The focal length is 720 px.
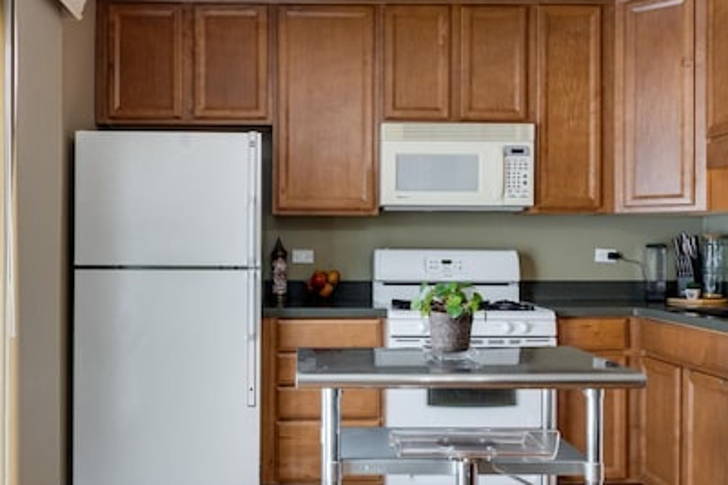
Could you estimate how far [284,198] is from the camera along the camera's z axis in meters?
3.54

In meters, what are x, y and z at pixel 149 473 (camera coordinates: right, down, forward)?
(-0.93, 1.00, 3.04)

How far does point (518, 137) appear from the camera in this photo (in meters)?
3.62

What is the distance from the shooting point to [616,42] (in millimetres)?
3664

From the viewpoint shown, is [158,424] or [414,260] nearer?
[158,424]

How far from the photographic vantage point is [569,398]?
3421 mm

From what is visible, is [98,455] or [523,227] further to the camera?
[523,227]

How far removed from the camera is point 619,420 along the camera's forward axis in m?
3.48

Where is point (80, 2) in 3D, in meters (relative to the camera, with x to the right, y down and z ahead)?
(-1.14, -0.97, 2.80)

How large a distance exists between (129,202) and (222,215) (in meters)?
0.40

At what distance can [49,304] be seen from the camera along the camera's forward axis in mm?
2561

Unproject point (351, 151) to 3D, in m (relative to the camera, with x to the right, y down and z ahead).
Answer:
(-0.07, -0.45, 3.57)

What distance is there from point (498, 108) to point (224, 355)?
180 cm

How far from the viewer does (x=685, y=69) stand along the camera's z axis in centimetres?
350

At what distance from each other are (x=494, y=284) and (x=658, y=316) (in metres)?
0.81

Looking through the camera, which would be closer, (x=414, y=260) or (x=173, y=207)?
(x=173, y=207)

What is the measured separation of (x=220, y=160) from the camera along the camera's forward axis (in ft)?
10.1

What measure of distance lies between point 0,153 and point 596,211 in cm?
277

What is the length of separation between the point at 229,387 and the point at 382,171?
1282mm

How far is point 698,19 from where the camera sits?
3.45 meters

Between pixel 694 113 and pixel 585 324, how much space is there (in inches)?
43.4
